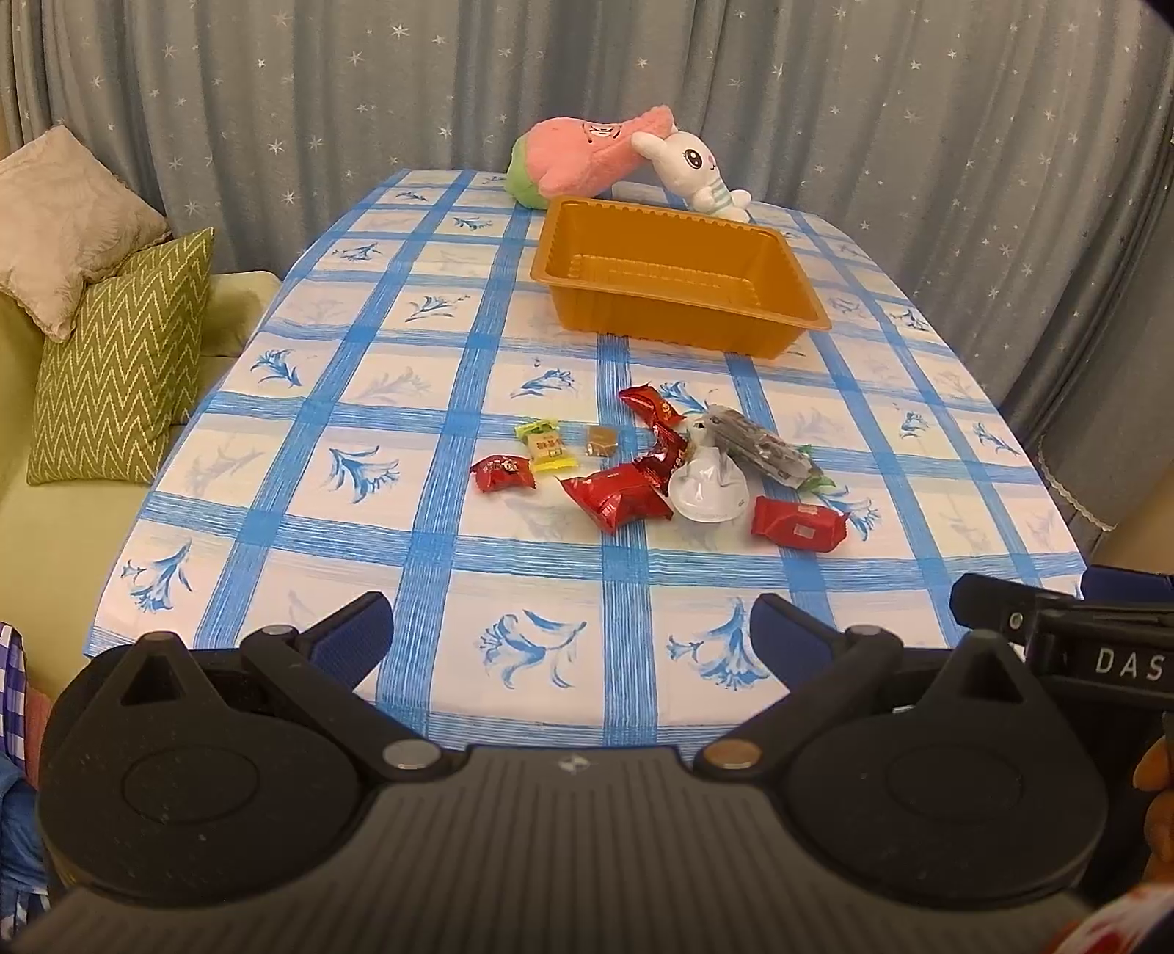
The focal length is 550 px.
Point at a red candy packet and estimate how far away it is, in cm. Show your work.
Pixel: (617, 494)
Endpoints: (609, 468), (623, 524)
Size in the image = √((623 − 609)² + (524 − 468)²) = 58 px
Physical size ≈ 3.5 cm
Distance = focal length × physical size / size in the image = 550 × 3.5 / 58 = 33.2 cm
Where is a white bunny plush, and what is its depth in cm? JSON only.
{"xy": [682, 160], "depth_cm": 62.4}
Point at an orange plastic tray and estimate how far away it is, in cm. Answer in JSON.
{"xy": [654, 273], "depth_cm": 59.3}
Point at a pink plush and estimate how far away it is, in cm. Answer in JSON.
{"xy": [564, 157], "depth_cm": 63.3}
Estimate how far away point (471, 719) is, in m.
0.250
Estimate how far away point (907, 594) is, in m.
0.321
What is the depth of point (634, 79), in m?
0.724
